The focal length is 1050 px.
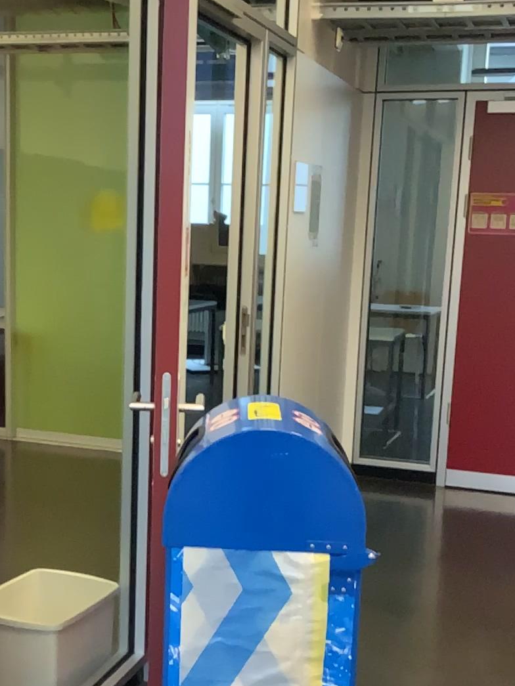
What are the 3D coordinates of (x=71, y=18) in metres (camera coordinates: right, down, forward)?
(-0.51, -0.89, 2.92)

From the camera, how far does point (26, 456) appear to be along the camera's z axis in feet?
9.56

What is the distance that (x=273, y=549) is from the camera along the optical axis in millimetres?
1916

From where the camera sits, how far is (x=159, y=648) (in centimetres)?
199

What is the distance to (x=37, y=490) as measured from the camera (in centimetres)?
296

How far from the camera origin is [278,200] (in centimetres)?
452

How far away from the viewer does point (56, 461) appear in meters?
2.98

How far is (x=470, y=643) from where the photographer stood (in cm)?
368

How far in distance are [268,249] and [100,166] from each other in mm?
1620

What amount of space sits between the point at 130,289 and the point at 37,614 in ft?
3.21

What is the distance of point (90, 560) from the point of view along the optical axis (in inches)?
123

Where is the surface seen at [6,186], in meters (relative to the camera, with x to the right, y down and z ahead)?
(-0.69, -0.43, 2.87)

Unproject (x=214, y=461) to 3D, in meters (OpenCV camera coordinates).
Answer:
(-0.08, 0.22, 1.91)

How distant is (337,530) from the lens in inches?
74.8
